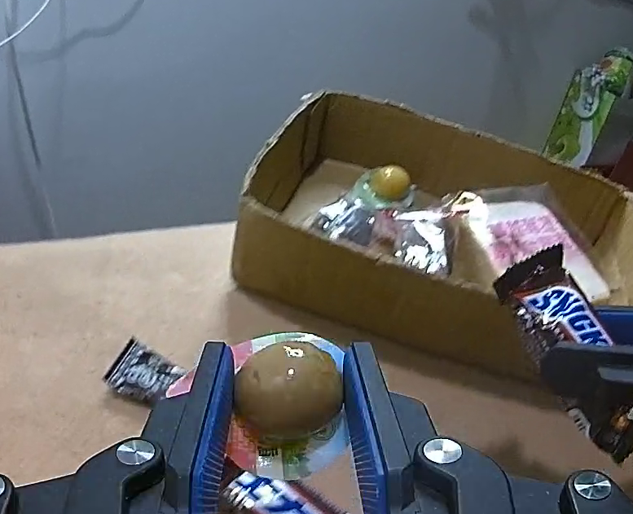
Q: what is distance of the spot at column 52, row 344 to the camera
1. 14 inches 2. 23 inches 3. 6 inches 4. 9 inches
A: 4
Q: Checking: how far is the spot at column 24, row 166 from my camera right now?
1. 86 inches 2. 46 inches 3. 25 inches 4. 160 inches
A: 3
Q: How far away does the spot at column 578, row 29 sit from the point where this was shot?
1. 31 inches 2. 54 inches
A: 1
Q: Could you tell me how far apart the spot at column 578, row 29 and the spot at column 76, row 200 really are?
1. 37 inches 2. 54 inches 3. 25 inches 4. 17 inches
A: 1
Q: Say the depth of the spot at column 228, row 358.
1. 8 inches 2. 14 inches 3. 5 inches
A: 3
